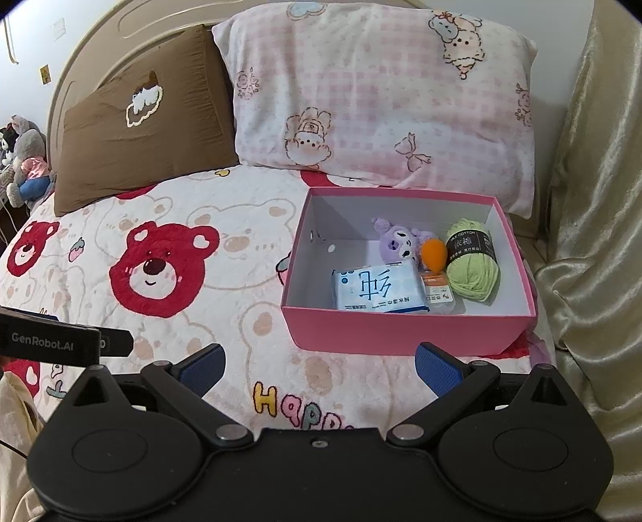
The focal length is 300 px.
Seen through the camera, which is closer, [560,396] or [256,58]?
[560,396]

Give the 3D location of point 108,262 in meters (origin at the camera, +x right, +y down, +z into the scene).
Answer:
(-0.442, -0.033, 0.515)

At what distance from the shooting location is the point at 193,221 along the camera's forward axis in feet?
1.824

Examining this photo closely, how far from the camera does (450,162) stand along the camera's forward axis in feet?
1.558

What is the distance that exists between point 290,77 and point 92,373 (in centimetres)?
59.4

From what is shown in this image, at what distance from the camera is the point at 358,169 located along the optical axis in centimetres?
56.9

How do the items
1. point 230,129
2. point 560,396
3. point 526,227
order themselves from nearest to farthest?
point 560,396 < point 230,129 < point 526,227

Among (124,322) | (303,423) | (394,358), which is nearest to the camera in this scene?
(303,423)

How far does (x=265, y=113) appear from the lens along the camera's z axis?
0.549m

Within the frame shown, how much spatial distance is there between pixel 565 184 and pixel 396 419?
30.81 inches

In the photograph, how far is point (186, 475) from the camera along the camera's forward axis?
4.1 centimetres

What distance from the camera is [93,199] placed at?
641mm

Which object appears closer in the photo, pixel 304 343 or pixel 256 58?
pixel 304 343

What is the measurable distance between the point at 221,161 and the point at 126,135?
0.279 meters

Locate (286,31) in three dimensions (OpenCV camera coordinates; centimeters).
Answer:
(-6.3, -46.9, 42.5)

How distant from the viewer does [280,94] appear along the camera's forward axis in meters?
0.514

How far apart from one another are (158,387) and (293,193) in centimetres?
54.1

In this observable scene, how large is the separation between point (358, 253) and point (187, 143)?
0.472m

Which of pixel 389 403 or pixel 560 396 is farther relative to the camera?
pixel 389 403

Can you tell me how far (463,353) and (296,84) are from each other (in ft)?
1.804

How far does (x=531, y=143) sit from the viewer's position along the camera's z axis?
1.380 feet

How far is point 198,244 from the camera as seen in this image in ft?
1.706

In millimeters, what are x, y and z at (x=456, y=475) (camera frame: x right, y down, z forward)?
(25, 36, 42)
